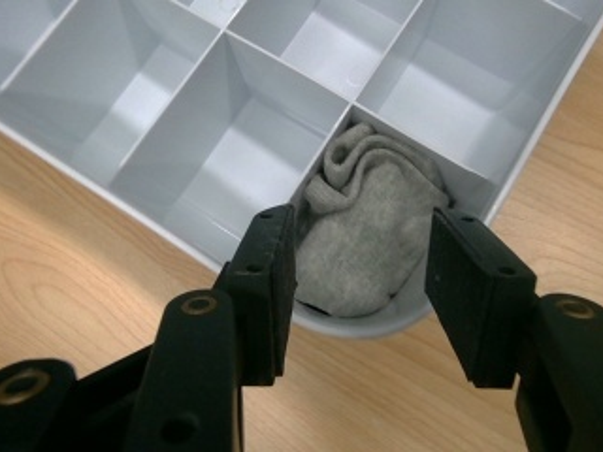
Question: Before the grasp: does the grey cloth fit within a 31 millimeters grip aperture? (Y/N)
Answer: N

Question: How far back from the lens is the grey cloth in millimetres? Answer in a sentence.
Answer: The camera is 167 millimeters from the grey cloth.

